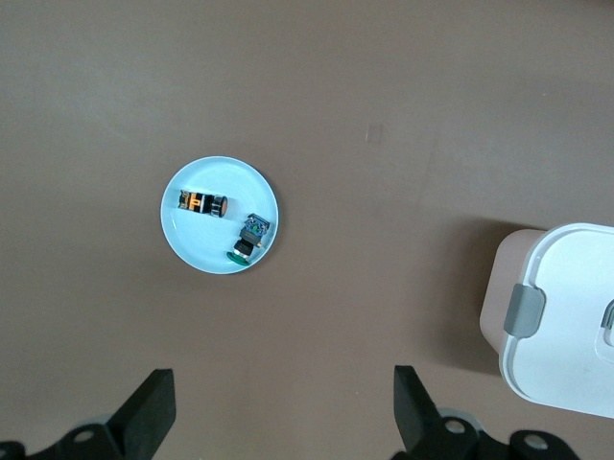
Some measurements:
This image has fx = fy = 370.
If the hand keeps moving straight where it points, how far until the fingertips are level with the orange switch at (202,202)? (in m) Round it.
0.41 m

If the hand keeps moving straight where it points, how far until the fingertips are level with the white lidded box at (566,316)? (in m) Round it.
0.28 m

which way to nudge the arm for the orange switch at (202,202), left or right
Left

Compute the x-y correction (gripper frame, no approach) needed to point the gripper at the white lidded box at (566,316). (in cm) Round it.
32 cm to the right and 6 cm down

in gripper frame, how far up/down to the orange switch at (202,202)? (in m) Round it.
0.07 m up

